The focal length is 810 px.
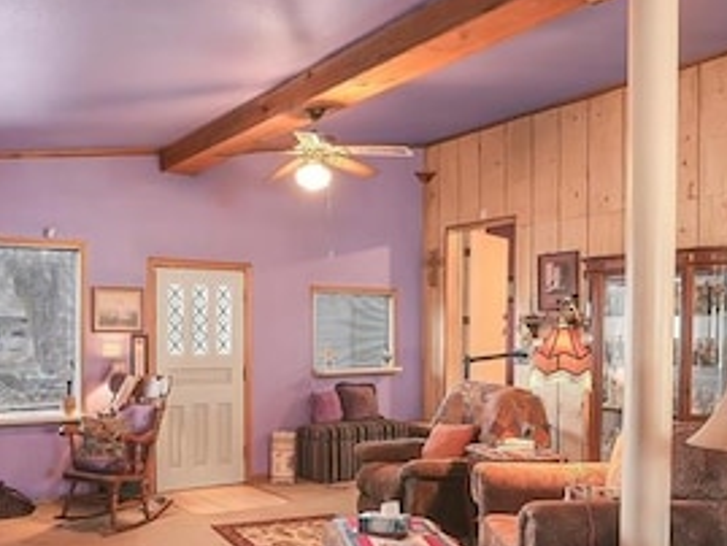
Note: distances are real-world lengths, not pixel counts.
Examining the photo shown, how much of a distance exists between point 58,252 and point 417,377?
3603 mm

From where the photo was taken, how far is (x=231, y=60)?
411cm

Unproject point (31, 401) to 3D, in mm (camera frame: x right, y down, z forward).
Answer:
(-2582, 991, 5962)

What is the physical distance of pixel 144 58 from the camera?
383 centimetres

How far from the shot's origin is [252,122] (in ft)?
16.9

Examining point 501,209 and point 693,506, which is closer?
point 693,506

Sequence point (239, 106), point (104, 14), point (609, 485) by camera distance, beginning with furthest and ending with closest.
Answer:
point (239, 106) → point (609, 485) → point (104, 14)

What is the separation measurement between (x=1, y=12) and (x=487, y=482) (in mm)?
2994

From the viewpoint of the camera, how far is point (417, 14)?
380 cm

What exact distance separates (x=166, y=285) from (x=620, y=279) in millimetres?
3429

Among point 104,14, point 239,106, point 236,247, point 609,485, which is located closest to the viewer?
point 104,14

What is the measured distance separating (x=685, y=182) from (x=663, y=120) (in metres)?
2.95

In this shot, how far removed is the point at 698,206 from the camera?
227 inches

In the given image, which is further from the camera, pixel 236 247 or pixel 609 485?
pixel 236 247

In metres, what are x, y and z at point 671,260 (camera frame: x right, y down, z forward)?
(1.09, -0.03, 3.13)

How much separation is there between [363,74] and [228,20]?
86 centimetres

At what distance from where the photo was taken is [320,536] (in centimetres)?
502

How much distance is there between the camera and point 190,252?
6.69 metres

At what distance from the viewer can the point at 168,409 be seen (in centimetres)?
649

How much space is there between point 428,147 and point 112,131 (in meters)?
3.47

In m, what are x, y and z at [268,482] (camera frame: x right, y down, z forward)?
(-0.83, 1.80, 6.79)

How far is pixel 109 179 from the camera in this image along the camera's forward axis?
630cm

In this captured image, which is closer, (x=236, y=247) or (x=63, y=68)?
(x=63, y=68)
